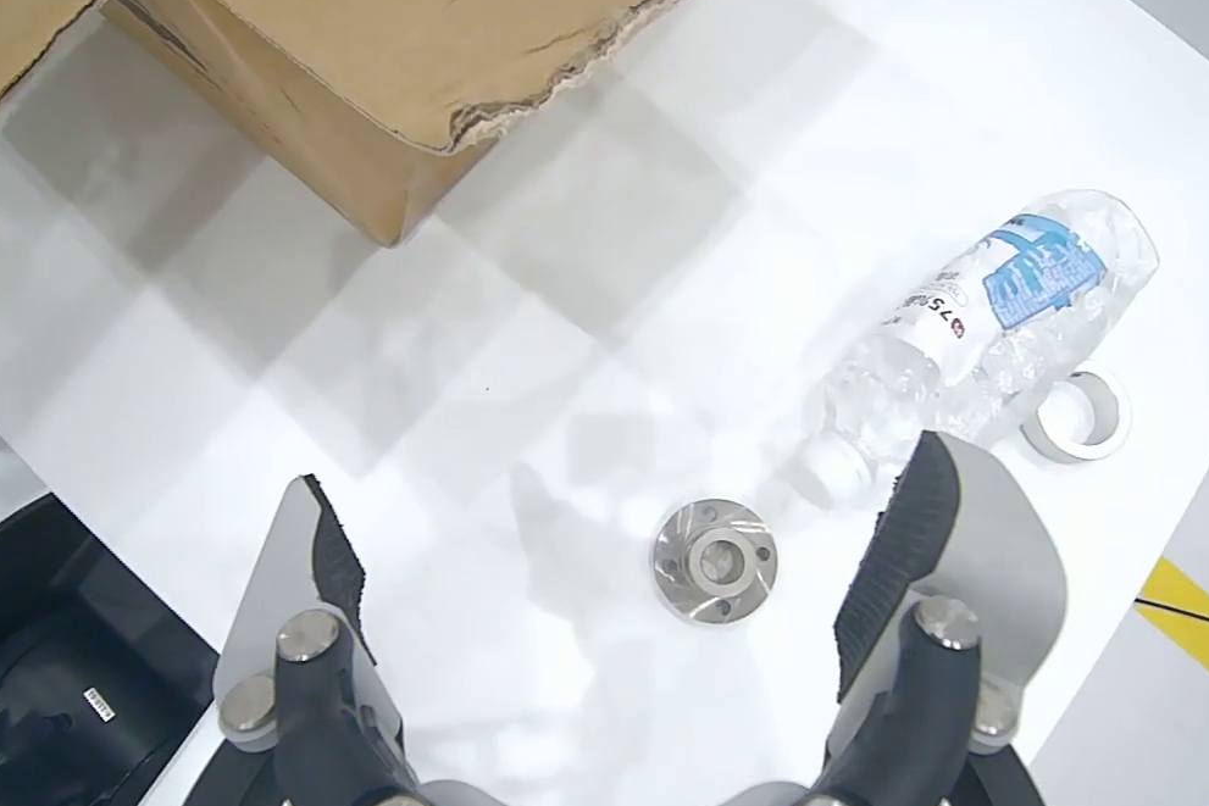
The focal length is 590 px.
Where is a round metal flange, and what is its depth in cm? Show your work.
Position in the image: (713, 555)
Edges: (652, 561), (776, 561)
Span in pixels = 776 - 652 = 124 px
True span ~ 5.7 cm
Distance = focal length * true span / span in pixels = 590 * 5.7 / 124 = 27.1 cm
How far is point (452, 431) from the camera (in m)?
0.281
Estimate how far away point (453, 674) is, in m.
0.262
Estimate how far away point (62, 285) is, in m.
0.285
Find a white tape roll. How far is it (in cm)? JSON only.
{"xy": [1109, 403], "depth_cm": 28.3}
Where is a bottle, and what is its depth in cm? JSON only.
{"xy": [1005, 322], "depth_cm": 23.9}
